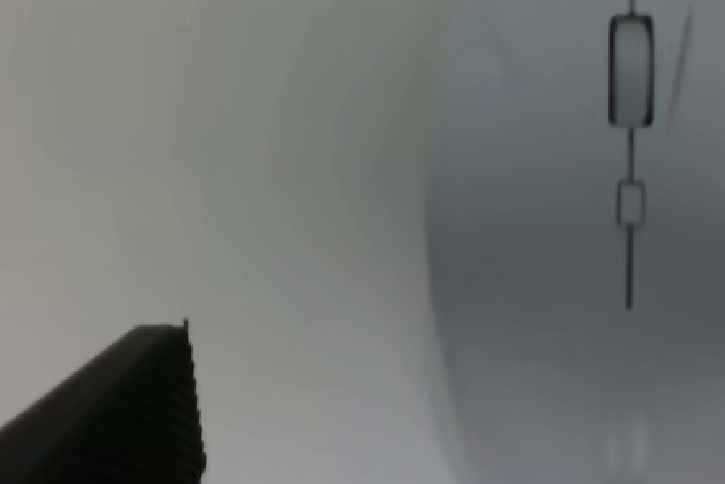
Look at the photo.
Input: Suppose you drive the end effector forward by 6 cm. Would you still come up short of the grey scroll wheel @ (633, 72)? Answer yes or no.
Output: No
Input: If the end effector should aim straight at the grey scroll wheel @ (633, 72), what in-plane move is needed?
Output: About 1.9 cm right and 2.4 cm up.
